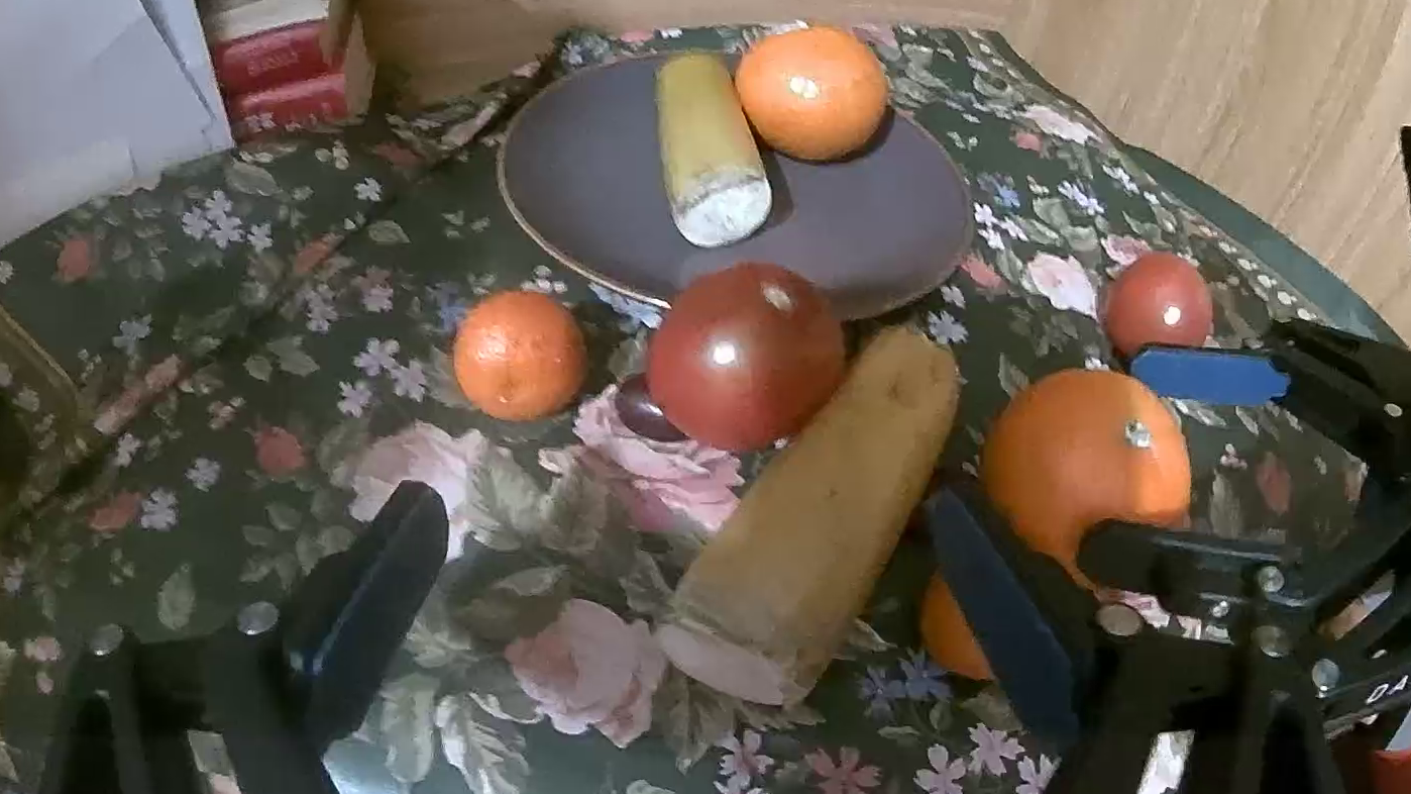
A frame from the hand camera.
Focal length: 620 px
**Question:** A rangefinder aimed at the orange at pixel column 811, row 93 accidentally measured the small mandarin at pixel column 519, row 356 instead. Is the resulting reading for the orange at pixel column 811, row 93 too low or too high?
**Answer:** too low

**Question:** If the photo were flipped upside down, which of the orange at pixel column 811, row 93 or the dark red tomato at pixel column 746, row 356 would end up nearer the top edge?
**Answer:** the dark red tomato

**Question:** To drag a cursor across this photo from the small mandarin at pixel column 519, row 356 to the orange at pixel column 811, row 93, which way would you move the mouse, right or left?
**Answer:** right

